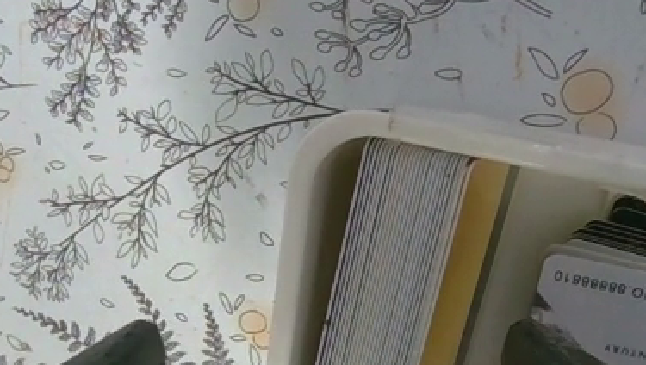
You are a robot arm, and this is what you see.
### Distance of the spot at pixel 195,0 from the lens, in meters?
0.211 meters.

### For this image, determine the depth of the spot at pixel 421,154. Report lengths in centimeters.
14.5 centimeters.

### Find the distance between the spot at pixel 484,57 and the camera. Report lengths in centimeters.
19.6 centimeters.

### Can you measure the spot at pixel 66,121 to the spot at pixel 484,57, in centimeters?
12.4 centimeters.

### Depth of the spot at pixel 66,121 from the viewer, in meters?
0.228 meters.

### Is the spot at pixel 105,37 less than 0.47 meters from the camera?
Yes.

